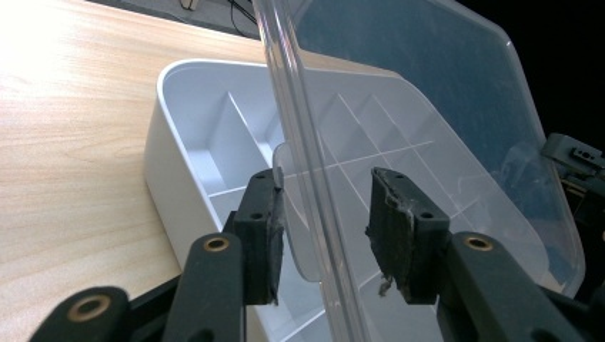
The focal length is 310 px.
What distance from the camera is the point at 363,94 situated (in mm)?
186

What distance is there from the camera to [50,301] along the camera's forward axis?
14.9cm

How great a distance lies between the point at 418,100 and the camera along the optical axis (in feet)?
0.724

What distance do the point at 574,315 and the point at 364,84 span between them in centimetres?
15.2

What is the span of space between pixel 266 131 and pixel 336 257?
199 mm

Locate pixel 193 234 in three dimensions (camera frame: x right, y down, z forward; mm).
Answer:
(-58, 33, 164)

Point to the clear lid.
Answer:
(430, 86)

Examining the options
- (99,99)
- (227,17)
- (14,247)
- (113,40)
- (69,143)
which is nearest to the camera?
(14,247)

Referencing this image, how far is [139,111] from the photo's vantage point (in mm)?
238

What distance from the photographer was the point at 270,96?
0.825 ft

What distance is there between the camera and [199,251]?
0.066m

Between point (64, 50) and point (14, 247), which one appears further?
point (64, 50)

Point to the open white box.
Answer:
(186, 143)

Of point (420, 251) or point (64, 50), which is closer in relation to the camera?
point (420, 251)

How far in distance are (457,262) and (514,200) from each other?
0.896 ft

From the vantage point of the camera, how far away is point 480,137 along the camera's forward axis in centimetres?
26.2

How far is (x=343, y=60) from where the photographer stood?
18.4cm

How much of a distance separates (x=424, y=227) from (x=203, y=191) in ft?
0.338

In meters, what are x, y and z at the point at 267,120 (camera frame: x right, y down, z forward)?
(-0.031, -0.044, 0.271)
